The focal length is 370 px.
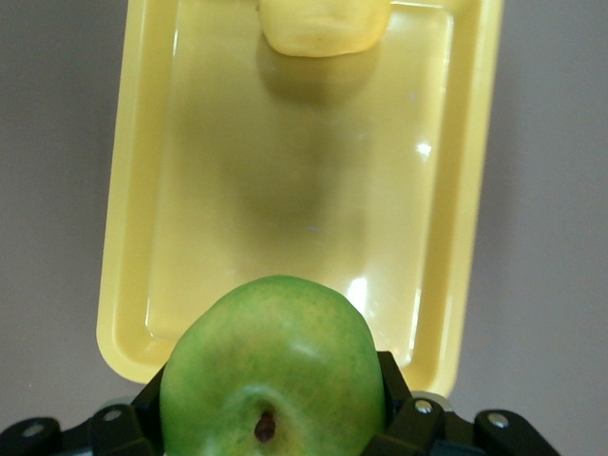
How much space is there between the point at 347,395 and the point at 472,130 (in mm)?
215

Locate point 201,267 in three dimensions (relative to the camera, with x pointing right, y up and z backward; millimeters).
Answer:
(-83, -30, -292)

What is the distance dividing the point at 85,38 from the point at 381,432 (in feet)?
1.14

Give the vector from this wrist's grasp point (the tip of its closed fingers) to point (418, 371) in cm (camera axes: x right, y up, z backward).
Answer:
(9.5, -4.8, -11.2)

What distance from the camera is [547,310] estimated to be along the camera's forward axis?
11.30 inches

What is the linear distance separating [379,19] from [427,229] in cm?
15.5

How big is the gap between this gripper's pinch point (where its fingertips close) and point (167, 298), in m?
0.16

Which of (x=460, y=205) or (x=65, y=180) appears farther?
(x=65, y=180)

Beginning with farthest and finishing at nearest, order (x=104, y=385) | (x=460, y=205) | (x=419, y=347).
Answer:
(x=104, y=385) > (x=419, y=347) > (x=460, y=205)

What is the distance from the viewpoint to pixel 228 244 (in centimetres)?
29.1

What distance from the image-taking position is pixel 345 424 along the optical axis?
109 millimetres

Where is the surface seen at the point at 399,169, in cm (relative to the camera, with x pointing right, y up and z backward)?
(7.2, 4.6, -28.5)

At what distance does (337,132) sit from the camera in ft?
0.94

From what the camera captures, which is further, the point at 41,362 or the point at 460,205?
the point at 41,362

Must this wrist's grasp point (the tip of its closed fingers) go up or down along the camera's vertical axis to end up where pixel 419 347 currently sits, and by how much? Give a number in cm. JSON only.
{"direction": "down", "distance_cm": 3.1}

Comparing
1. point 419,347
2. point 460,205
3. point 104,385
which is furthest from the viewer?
point 104,385

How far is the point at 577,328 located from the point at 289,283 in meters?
0.27

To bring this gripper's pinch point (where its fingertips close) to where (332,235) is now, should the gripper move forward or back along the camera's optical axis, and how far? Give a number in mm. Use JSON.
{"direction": "forward", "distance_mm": 124}

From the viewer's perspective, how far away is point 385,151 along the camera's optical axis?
28.5 centimetres

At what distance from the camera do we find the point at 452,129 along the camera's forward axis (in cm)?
27.1

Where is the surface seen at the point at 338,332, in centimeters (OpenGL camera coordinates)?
(1.1, -3.3, -11.9)

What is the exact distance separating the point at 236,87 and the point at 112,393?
269 mm

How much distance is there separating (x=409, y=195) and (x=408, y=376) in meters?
0.14

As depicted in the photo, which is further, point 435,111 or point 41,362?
point 41,362

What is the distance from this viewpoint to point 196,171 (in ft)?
0.95

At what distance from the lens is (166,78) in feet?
0.94

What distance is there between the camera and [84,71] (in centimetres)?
29.7
